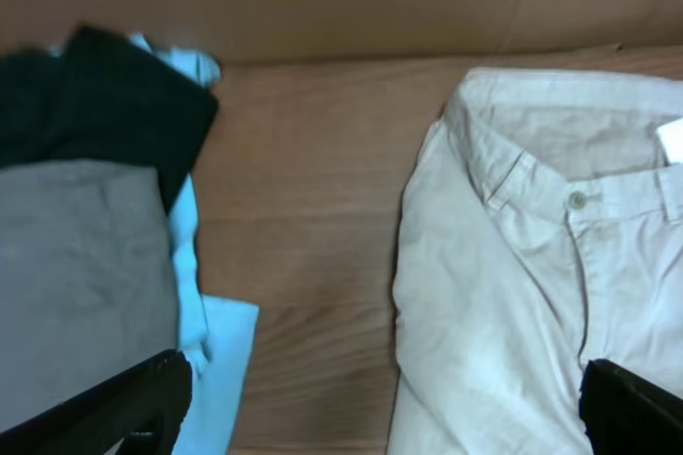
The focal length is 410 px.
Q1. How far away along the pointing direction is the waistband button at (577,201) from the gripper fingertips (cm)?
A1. 31 cm

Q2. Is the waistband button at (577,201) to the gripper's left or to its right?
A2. Right

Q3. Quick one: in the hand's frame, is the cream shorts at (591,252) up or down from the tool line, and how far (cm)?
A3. 12 cm down

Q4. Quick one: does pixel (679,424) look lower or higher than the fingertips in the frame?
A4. Lower

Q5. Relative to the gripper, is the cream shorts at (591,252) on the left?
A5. No

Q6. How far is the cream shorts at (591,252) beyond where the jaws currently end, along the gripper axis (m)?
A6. 0.27 m

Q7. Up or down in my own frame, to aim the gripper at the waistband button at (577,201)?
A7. Down

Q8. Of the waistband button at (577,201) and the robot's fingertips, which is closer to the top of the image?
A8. The waistband button at (577,201)

